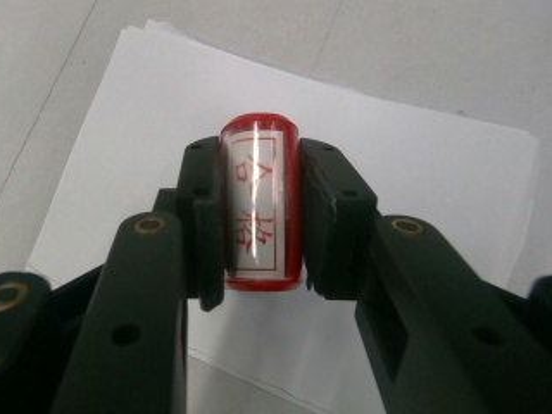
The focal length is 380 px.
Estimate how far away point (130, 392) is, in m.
0.045
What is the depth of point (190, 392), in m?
0.124
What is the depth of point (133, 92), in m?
0.141
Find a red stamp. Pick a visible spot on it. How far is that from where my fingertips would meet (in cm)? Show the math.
Where the fingertips would meet: at (249, 190), depth ≈ 10.8 cm
Red stamp: at (261, 213), depth ≈ 10.0 cm
Forward = object depth − fingertip depth = 10.0 − 10.8 = -0.8 cm
Right of the fingertips ≈ 0.3 cm
Down from the fingertips ≈ 0.6 cm
Total distance = √(forward² + right² + down²) = √((-0.8)² + 0.3² + 0.6²) = 1.0 cm
